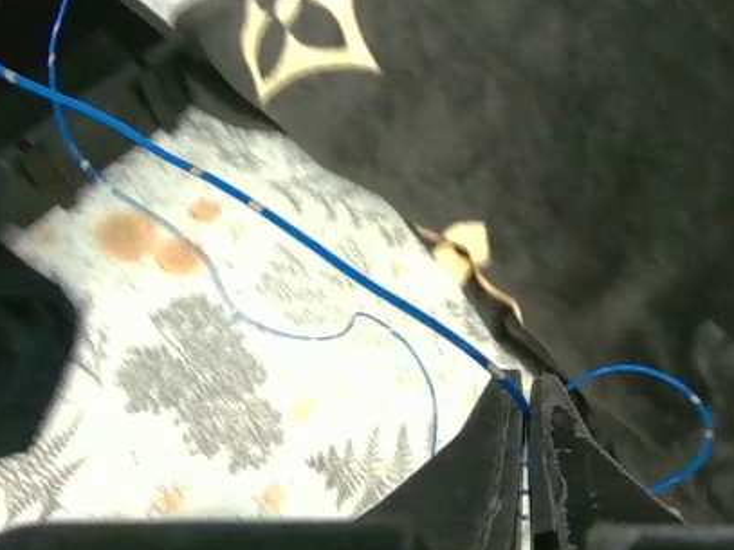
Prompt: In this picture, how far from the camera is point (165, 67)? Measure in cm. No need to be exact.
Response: 57 cm

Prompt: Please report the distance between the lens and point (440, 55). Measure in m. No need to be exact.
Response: 0.44 m

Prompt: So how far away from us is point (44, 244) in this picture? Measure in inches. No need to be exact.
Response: 23 in

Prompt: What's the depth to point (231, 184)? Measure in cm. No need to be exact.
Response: 60 cm

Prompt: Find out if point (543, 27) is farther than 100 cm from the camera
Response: No

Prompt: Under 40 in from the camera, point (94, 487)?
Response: Yes

